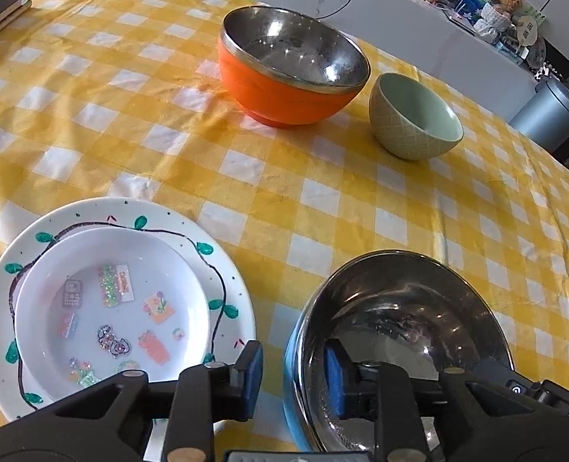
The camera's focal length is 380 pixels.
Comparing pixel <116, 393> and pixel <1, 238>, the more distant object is pixel <1, 238>.
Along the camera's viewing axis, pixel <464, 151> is 39 cm out.
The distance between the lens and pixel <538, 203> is 41 cm.
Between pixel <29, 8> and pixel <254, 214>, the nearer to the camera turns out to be pixel <254, 214>.
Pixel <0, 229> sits 17 cm from the camera.
